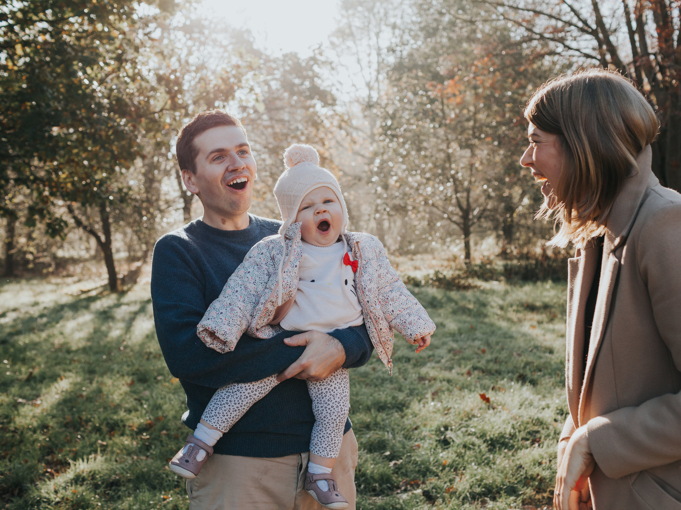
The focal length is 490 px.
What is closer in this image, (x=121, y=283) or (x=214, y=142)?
(x=214, y=142)

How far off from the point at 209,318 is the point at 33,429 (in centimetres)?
451

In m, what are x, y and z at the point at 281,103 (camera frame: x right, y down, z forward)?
(-1.96, -5.05, 16.49)

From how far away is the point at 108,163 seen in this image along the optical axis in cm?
628

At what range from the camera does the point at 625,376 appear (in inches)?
61.9

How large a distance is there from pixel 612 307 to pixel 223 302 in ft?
4.73

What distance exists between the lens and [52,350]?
8.36m

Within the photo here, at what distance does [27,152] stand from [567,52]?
11.1 metres

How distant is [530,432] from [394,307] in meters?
3.12

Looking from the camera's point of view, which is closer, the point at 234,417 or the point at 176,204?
the point at 234,417

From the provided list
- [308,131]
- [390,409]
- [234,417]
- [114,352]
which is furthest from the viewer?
[308,131]

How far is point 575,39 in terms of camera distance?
33.4 feet

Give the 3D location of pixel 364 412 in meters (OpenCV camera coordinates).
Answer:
(0.25, 1.67, 5.24)

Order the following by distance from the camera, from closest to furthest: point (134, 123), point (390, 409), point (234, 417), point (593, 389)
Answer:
point (593, 389) < point (234, 417) < point (390, 409) < point (134, 123)

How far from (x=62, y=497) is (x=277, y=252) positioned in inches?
126

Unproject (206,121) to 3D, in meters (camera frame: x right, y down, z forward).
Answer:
(-0.66, -0.65, 2.44)

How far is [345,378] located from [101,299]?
1327 cm

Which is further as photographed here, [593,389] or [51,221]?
[51,221]

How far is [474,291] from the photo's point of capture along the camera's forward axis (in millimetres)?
12001

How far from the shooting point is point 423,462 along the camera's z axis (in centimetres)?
419

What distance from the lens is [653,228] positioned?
146 centimetres

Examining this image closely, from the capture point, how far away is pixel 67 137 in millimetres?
5644

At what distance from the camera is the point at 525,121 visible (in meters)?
10.9
